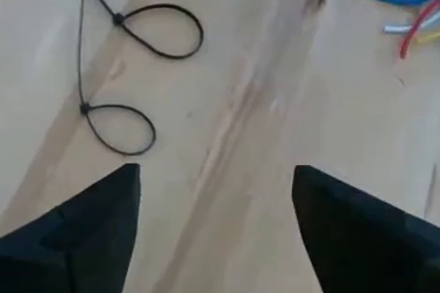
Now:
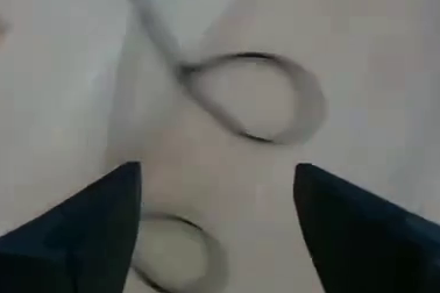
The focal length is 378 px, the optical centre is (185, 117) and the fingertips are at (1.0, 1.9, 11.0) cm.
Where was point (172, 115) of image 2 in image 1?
[114, 46]
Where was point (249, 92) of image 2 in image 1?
[162, 28]
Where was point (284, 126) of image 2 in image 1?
[187, 49]
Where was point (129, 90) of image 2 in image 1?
[85, 33]
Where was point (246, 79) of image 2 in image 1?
[159, 21]
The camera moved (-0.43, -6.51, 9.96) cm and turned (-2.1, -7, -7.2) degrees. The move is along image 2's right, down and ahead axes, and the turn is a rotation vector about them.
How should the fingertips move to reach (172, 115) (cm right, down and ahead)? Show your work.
Same point in image 1: (114, 46)
Lens distortion: small
Corrected for the turn = (114, 46) rotated by (2.1, 7, 7.2) degrees = (171, 27)
Shift in y = 27 − 115 = -88 px
Pixels from centre = 27 − 117 = -90 px
Depth = (focal length × move down − pixels from centre × move ahead) / shift = (378 × (-6.51) − (-90) × 9.96) / (-88) = (-2460.78 − (-896.4)) / (-88) = -1564.38 / (-88) = 17.8 cm
Right of the camera = (x − centre x) × depth / focal length = (172 − 185) × 17.8 / 378 = -0.6 cm
Down from the camera = (y − centre y) × depth / focal length = (115 − 117) × 17.8 / 378 = -0.1 cm
Offset = (right, down, depth) − fingertips = (-0.6, -0.1, 17.8) − (1.0, 1.9, 11.0) = (-1.6, -2.0, 6.8) cm
Would the fingertips close on that exact spot? no
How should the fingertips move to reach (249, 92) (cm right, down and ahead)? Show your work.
Same point in image 1: (162, 28)
Lens distortion: small
Corrected for the turn = (162, 28) rotated by (2.1, 7, 7.2) degrees = (220, 14)
Shift in y = 14 − 92 = -78 px
Pixels from centre = 14 − 117 = -103 px
Depth = (focal length × move down − pixels from centre × move ahead) / shift = (378 × (-6.51) − (-103) × 9.96) / (-78) = (-2460.78 − (-1025.88)) / (-78) = -1434.9 / (-78) = 18.4 cm
Right of the camera = (x − centre x) × depth / focal length = (249 − 185) × 18.4 / 378 = 3.1 cm
Down from the camera = (y − centre y) × depth / focal length = (92 − 117) × 18.4 / 378 = -1.2 cm
Offset = (right, down, depth) − fingertips = (3.1, -1.2, 18.4) − (1.0, 1.9, 11.0) = (2.1, -3.1, 7.4) cm
Would the fingertips close on that exact spot? no
